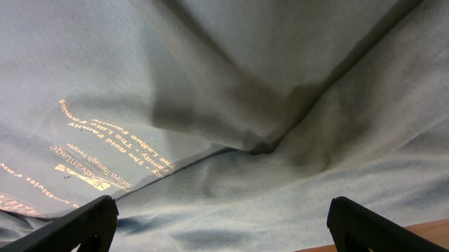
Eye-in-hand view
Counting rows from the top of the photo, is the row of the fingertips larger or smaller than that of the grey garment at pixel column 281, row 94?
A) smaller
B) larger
B) larger
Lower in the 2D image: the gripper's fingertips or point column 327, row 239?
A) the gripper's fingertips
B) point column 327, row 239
B) point column 327, row 239
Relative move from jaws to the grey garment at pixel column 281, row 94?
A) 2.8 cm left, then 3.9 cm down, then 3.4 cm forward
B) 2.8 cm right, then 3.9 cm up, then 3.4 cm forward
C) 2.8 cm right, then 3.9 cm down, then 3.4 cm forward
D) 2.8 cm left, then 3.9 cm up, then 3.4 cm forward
B) 2.8 cm right, then 3.9 cm up, then 3.4 cm forward
